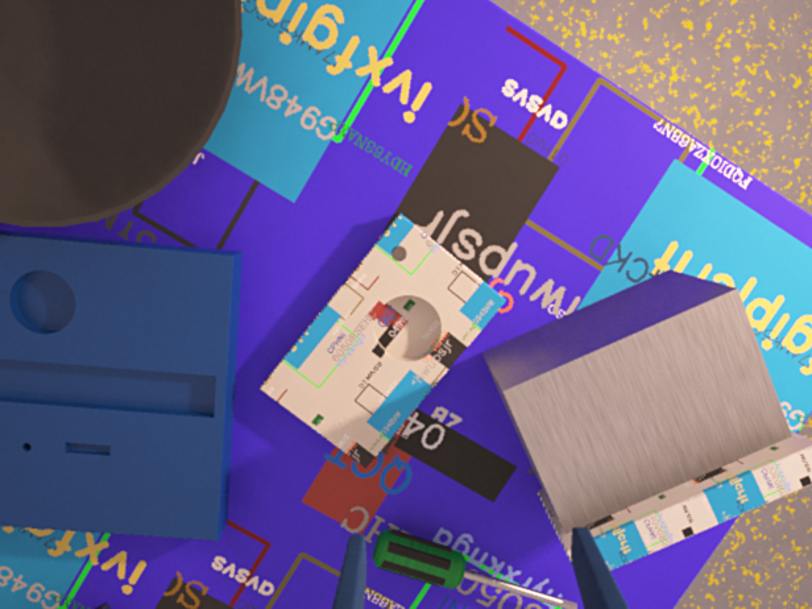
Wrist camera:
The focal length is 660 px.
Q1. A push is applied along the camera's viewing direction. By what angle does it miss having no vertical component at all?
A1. roughly 80°

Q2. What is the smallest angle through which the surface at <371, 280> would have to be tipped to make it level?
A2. roughly 0°

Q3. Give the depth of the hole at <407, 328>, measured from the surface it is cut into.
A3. roughly 0.010 m

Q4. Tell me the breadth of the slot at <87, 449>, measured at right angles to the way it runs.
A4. roughly 0.006 m

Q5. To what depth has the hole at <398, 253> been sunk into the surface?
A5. roughly 0.005 m

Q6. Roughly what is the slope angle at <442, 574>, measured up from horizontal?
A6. roughly 7°

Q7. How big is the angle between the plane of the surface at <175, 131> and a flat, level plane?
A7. roughly 40°

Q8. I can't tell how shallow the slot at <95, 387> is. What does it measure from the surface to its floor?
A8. roughly 0.007 m

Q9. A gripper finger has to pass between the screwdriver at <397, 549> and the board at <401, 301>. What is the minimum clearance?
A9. roughly 0.040 m

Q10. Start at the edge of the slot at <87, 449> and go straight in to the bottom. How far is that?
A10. roughly 0.003 m

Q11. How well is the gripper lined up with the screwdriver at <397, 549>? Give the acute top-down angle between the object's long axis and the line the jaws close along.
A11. roughly 21°

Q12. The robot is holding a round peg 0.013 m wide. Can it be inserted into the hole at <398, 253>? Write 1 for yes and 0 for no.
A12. 0

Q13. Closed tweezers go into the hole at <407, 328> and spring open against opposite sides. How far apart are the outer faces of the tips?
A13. roughly 0.037 m

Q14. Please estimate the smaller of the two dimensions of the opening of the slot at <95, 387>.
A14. roughly 0.023 m

